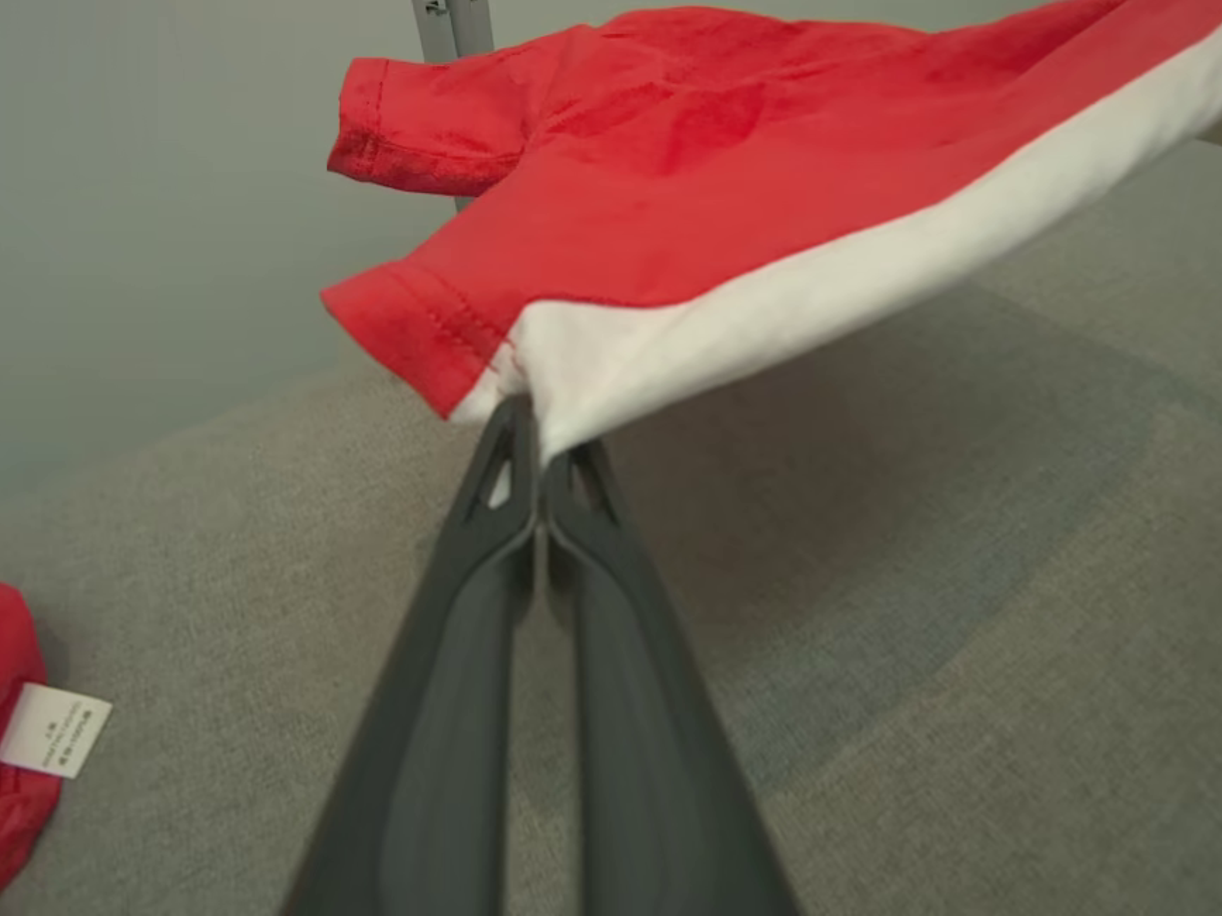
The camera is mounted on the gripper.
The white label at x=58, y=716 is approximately 2.7 cm in width.
